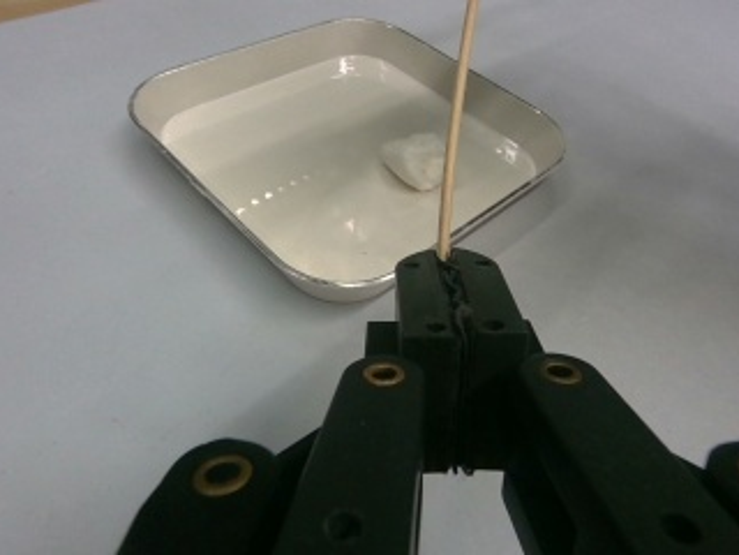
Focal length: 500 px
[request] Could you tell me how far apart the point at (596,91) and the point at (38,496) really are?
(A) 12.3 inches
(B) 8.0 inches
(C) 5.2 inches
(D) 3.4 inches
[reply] A
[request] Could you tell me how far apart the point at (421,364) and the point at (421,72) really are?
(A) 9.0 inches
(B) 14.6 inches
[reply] A
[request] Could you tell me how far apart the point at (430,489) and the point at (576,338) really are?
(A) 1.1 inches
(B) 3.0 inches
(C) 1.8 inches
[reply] B
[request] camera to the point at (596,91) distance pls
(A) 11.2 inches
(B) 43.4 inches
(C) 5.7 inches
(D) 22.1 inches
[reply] A
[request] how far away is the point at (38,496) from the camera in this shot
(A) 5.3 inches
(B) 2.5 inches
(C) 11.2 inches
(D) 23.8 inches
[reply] A
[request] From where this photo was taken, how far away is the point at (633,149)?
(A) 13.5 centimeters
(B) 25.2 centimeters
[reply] B
